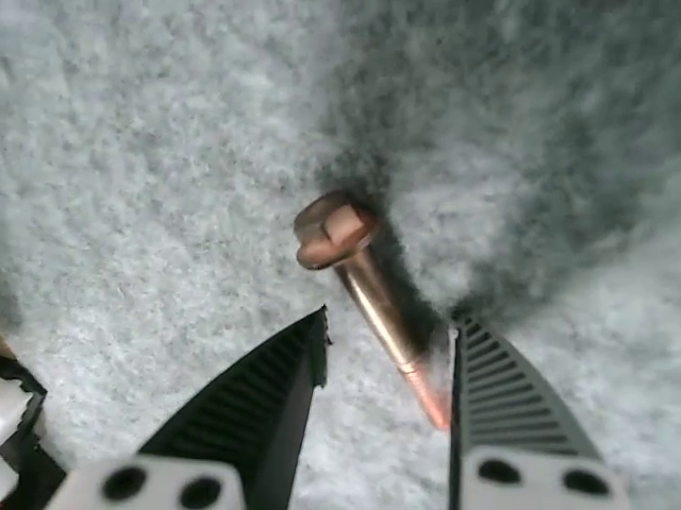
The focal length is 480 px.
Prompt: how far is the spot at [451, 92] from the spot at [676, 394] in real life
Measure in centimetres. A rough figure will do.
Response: 10 cm

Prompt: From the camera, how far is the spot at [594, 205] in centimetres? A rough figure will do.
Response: 11 cm

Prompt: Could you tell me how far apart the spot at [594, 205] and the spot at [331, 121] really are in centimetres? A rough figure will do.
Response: 6 cm

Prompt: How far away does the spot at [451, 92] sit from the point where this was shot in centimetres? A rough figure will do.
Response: 11 cm

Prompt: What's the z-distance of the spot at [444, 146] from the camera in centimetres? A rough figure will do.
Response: 11 cm

